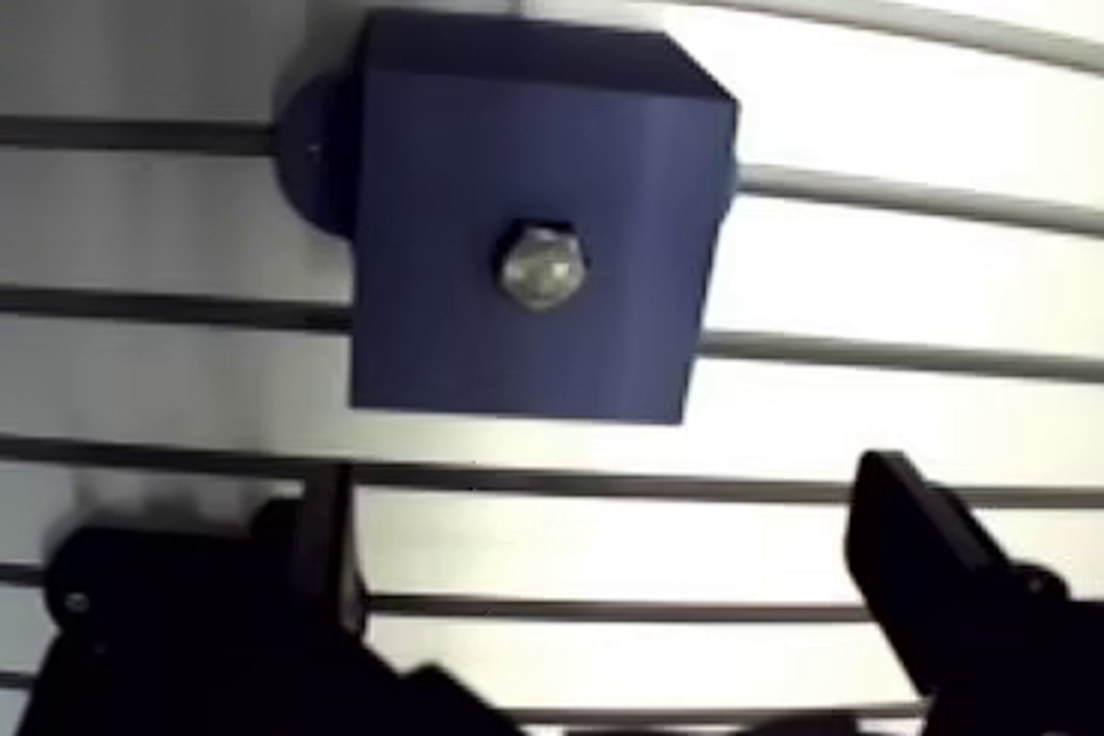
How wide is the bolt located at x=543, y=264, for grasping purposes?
1.8 cm
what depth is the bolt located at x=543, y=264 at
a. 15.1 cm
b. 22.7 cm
b.
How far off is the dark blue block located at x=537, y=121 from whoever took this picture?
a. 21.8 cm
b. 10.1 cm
a.
